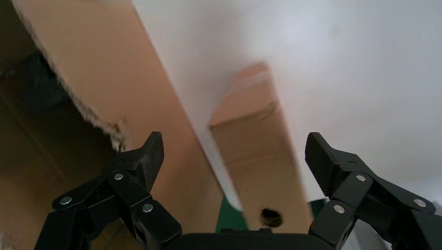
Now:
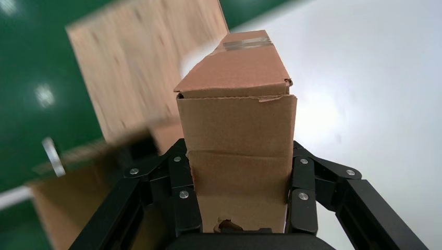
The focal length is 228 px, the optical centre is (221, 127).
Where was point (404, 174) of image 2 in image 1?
[416, 76]
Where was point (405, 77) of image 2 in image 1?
out of view
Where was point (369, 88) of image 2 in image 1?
out of view
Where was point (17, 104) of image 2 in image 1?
out of view
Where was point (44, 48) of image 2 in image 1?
out of view
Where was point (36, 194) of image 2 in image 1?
out of view
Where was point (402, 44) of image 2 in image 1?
out of view
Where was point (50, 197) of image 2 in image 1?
out of view
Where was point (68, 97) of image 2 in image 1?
out of view
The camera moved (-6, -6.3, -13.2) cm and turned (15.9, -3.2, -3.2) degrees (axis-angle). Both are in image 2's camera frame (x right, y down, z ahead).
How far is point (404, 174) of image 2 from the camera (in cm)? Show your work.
In image 1: (416, 76)
Lens distortion: small
With the camera's turn undone = (416, 76) rotated by (-15.9, 3.2, 3.2) degrees = (436, 151)
Shift in x = 436 - 404 = 32 px
Pixels from centre = 436 - 221 = 215 px
Depth = (focal length * move right - pixels from centre * move ahead) / shift = (228 * (-6) - 215 * (-13.2)) / 32 = (-1368 - (-2838)) / 32 = 1470 / 32 = 45.9 cm
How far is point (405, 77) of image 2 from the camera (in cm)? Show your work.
In image 1: out of view, so can't triangulate
Estimated depth ~ 42.5 cm
